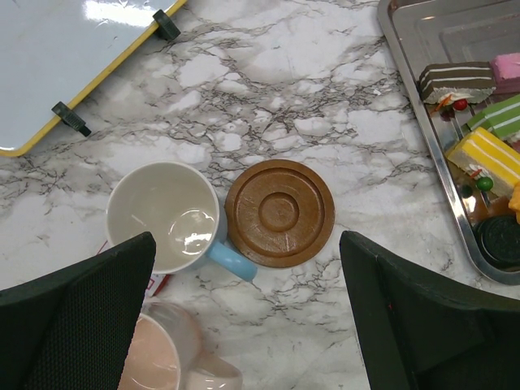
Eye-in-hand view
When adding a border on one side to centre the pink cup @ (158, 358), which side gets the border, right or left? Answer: Left
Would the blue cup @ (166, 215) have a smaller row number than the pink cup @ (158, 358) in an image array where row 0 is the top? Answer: Yes
